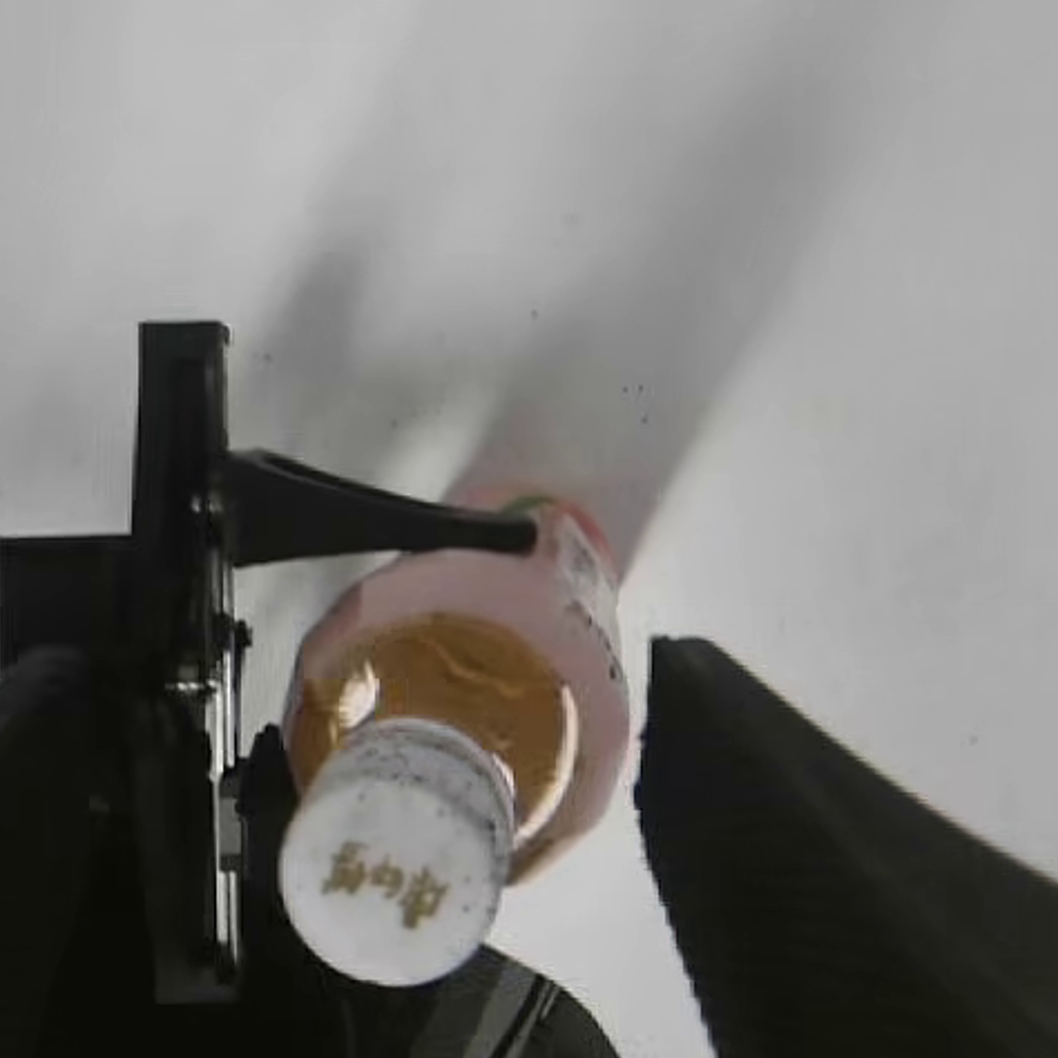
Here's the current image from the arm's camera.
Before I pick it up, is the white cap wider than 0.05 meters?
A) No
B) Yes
A
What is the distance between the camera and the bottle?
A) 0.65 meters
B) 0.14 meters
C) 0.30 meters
B
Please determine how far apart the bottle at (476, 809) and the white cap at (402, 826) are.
0.01 meters
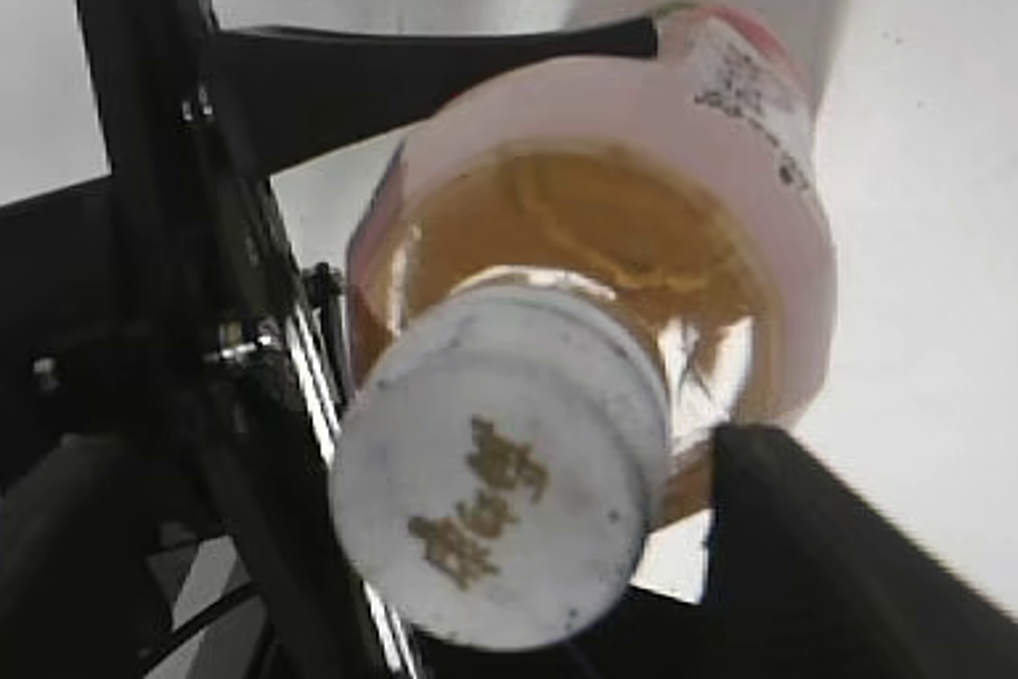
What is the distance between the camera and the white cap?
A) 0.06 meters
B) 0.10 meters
B
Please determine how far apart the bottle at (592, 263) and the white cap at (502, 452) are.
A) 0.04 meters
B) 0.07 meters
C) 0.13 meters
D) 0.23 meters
A
